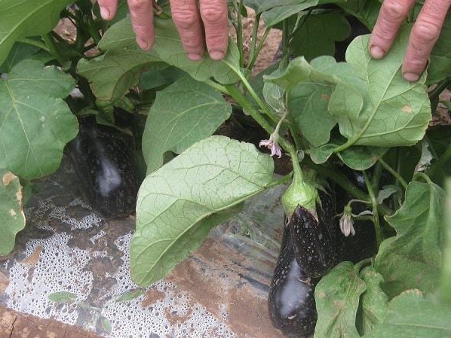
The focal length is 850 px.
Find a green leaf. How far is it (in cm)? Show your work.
Location: (191, 202)
Opposite edges: (130, 265), (252, 144)
Size in pixels = √((252 - 130)² + (265 - 144)²) = 172 px
Physical size ≈ 13.8 cm
Depth = focal length × physical size / size in pixels = 850 × 13.8 / 172 = 68.2 cm
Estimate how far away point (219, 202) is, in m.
0.69
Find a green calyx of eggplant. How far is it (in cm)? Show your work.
Location: (300, 196)
Opposite edges: (289, 218), (305, 180)
Size in pixels = √((305 - 289)² + (218 - 180)²) = 41 px
Physical size ≈ 3.3 cm
Depth = focal length × physical size / size in pixels = 850 × 3.3 / 41 = 68.4 cm
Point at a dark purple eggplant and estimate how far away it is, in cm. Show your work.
Location: (105, 168)
Opposite edges: (84, 116), (123, 216)
Size in pixels = √((123 - 84)² + (216 - 116)²) = 107 px
Physical size ≈ 10.8 cm
Depth = focal length × physical size / size in pixels = 850 × 10.8 / 107 = 85.8 cm
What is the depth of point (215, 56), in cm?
66.4
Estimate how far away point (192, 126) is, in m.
0.74
